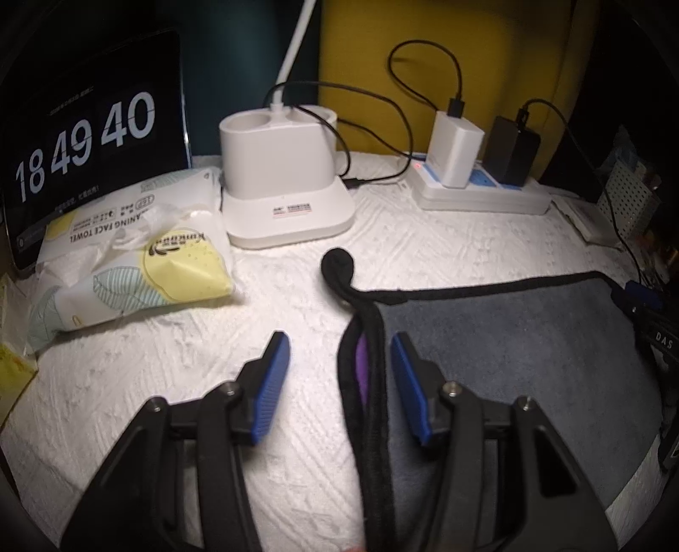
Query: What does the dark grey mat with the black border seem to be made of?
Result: Soft fabric
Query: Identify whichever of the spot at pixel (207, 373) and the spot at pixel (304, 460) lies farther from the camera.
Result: The spot at pixel (207, 373).
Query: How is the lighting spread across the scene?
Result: Bright center, dark edges
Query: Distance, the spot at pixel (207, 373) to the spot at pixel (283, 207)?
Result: 4.9 in.
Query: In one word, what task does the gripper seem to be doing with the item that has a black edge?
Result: Folding
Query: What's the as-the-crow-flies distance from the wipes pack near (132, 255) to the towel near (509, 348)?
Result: 8.7 in.
